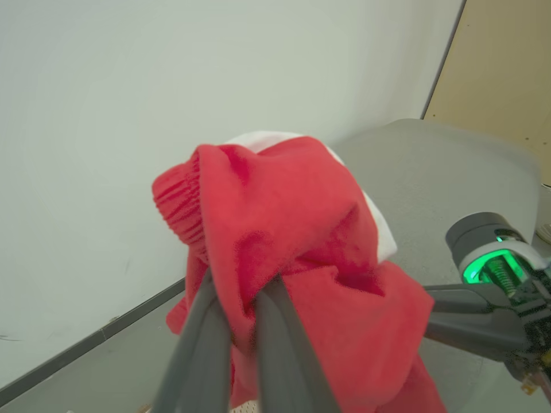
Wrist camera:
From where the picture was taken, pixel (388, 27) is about 1077 mm away.
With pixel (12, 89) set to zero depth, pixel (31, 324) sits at 160 mm.
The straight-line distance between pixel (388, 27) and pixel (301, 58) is 553 mm.
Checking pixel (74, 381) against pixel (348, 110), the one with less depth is pixel (74, 381).
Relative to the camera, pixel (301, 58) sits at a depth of 762 mm.
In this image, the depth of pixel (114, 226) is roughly 536 mm.
